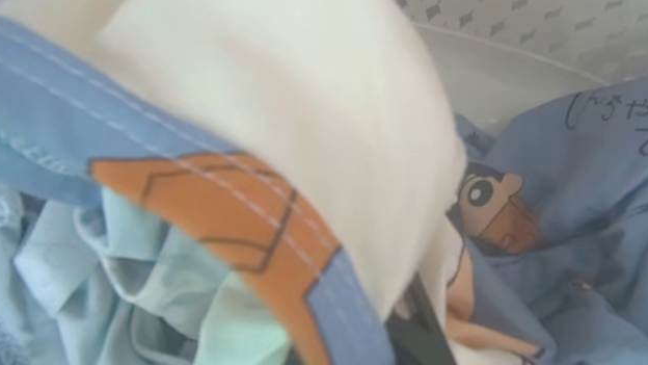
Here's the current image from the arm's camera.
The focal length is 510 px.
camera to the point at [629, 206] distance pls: about 0.132 m
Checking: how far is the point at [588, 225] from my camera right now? about 0.141 m
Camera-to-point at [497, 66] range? about 0.176 m
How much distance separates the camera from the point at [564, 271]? about 0.140 m
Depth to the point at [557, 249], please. about 0.144 m
